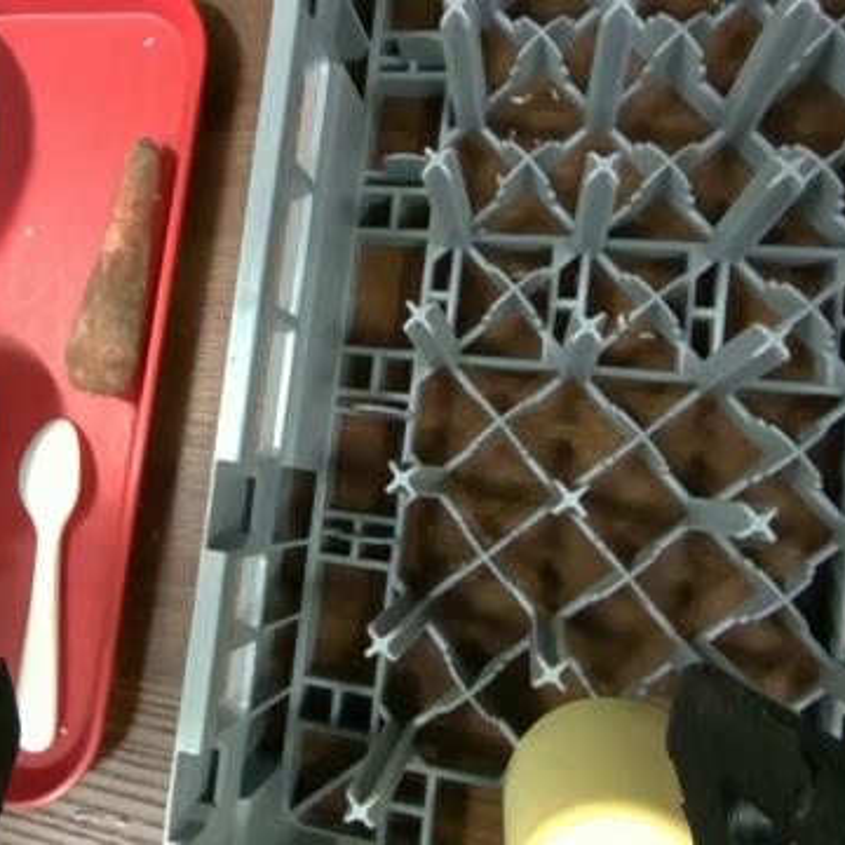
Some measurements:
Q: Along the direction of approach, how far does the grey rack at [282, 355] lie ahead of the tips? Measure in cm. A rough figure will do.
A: Approximately 20 centimetres.
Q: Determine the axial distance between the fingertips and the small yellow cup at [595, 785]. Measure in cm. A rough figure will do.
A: Approximately 7 centimetres.
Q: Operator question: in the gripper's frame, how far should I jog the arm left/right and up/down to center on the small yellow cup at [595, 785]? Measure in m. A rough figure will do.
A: Right: 0.07 metres and down: 0.10 metres.
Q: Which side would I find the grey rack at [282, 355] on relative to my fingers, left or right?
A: Left.
